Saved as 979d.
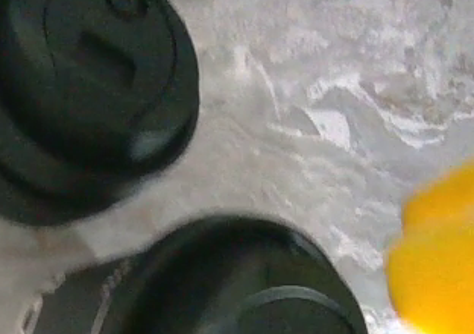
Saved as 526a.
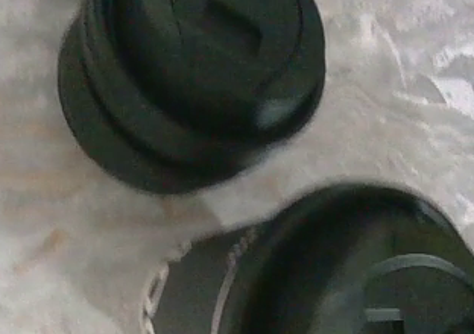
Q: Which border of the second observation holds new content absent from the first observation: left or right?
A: Left
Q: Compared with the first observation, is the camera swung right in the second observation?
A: No
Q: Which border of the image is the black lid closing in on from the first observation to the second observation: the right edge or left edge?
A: Right edge
